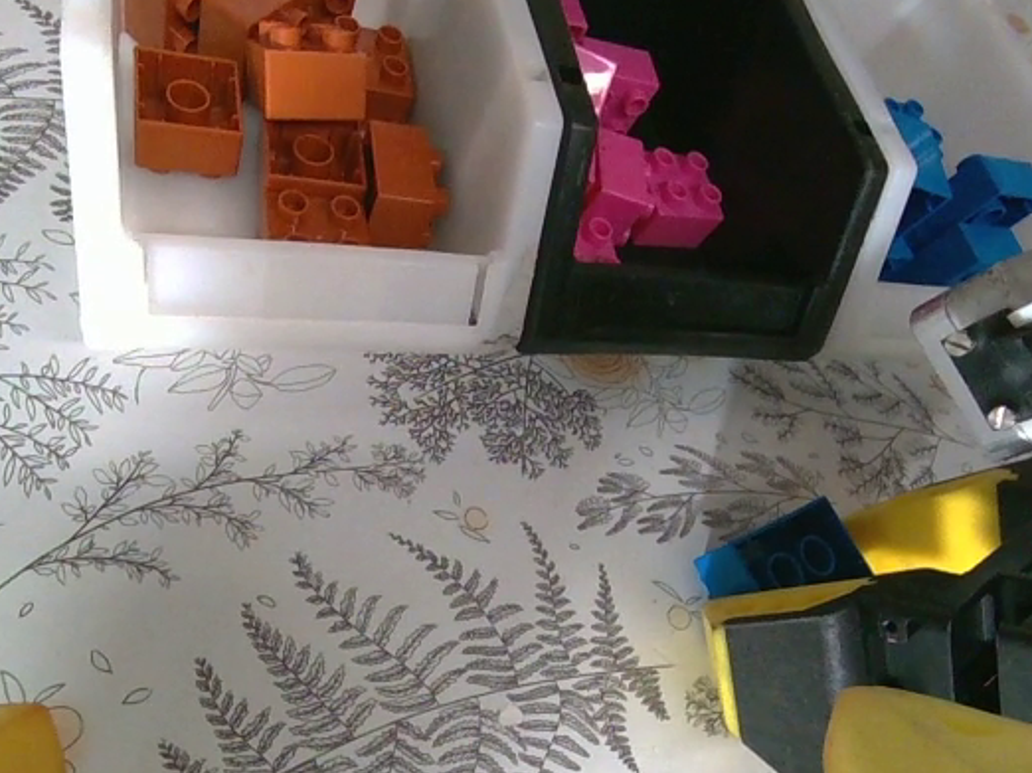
is the blue lego at (805, 546) left or right of the orange-brown brick at (190, 131) in this picture?
Right.
Going by the image alone, is the orange-brown brick at (190, 131) on the right or the left of the pink lego at (687, 216)?
Left.
Given a 17mm finger opening, is the orange-brown brick at (190, 131) narrow enough? Reply YES or NO.
NO.
On the screen, which way vertically is the blue lego at (805, 546) from the pink lego at (687, 216)? Up or down?
Down.
